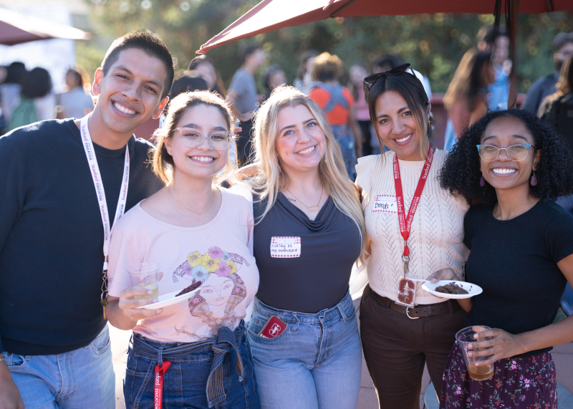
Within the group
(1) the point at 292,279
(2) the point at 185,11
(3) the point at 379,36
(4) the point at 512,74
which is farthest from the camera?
(2) the point at 185,11

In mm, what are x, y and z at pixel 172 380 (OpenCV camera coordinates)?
(-534, 823, 2145)

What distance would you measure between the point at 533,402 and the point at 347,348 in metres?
0.93

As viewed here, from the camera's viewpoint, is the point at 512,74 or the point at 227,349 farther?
the point at 512,74

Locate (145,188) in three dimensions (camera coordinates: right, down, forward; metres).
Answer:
(-0.76, -0.09, 2.46)

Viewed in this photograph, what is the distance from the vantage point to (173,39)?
68.1ft

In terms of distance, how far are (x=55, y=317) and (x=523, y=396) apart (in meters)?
2.22

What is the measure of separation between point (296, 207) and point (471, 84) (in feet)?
10.0

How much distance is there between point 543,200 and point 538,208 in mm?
62

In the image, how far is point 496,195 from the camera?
8.23ft

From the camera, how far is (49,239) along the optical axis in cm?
209

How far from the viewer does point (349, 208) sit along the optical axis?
2.76 metres

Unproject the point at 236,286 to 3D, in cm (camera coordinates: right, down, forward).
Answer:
(-25, 41, 227)

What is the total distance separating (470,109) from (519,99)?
659 centimetres

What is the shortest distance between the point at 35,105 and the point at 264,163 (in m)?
6.66

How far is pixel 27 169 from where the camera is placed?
6.68 ft

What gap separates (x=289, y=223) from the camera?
8.45ft

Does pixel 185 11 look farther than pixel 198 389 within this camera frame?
Yes

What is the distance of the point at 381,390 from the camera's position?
279 centimetres

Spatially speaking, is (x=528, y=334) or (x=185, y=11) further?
(x=185, y=11)

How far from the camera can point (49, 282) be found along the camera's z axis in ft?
6.93

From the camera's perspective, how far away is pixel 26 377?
2.10m

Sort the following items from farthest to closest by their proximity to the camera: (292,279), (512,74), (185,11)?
(185,11) > (512,74) > (292,279)
